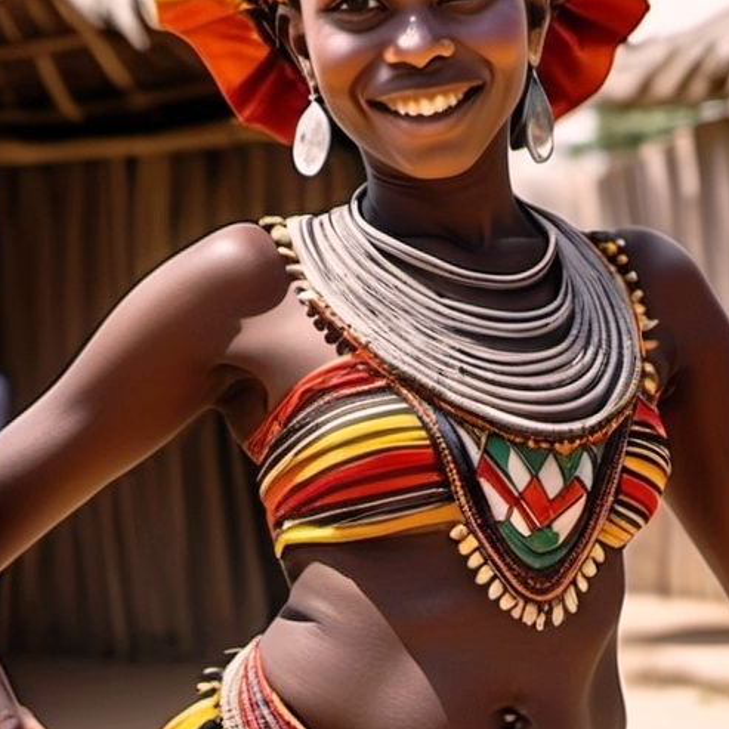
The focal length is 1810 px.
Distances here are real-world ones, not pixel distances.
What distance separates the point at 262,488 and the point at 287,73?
55 centimetres

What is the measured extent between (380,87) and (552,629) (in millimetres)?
589

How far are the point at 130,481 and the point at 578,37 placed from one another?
6.84m

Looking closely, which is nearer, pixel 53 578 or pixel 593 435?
pixel 593 435

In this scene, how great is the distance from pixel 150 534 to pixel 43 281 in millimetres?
1328

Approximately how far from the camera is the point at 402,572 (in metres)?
1.84

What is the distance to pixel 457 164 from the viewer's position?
6.36 feet

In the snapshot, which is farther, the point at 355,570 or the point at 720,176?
the point at 720,176

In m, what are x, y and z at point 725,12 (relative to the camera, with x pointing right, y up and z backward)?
(1.66, 1.62, -8.29)

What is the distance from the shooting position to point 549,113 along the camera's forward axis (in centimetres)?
214

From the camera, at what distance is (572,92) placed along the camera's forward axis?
2268mm

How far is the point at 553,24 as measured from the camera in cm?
224

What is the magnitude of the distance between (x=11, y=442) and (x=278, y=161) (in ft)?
22.3

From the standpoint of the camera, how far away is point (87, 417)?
1.88 meters

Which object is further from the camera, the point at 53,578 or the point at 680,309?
the point at 53,578

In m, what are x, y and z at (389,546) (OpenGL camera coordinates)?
(0.03, -0.18, -1.84)

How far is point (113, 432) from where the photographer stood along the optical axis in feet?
6.20

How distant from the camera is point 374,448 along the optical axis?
182 cm

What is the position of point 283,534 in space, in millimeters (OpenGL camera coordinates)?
(-85, -179, -1907)

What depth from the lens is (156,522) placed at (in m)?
8.85

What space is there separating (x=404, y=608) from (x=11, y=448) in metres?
0.43
